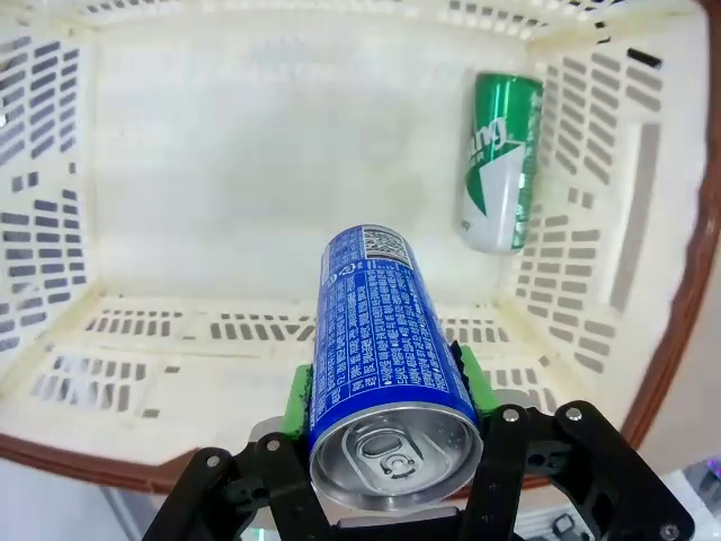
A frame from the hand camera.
How far off is the held blue can at (x=383, y=360) from whoever took this picture?
a. 7.4 cm
b. 11.4 cm
b.
Set the gripper width for the held blue can at (x=383, y=360): how wide is it?
a. 9.7 cm
b. 4.5 cm
c. 2.1 cm
d. 1.0 cm
b.
Give the depth of the green can at (x=499, y=161) relative to the camera.
a. 47.7 cm
b. 26.7 cm
b.
